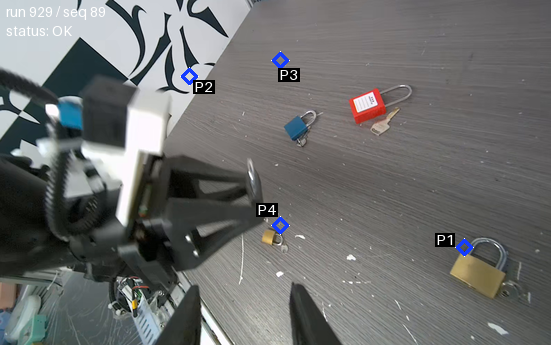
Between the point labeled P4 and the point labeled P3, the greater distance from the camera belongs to the point labeled P3.
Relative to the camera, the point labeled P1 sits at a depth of 29.0 centimetres.
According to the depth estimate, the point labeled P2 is 73.8 centimetres from the camera.
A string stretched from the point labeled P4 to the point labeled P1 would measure 22.7 centimetres.
